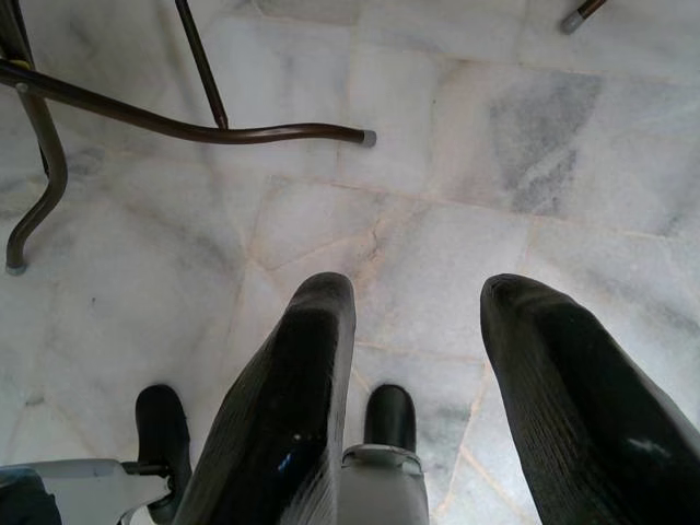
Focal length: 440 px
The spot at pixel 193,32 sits 0.662 metres from the camera.
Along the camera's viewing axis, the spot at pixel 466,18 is 0.763 metres out.
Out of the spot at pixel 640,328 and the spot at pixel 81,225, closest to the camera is the spot at pixel 640,328.
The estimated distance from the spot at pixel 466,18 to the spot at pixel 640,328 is 0.572 metres.
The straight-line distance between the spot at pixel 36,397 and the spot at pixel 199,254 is 0.340 metres.
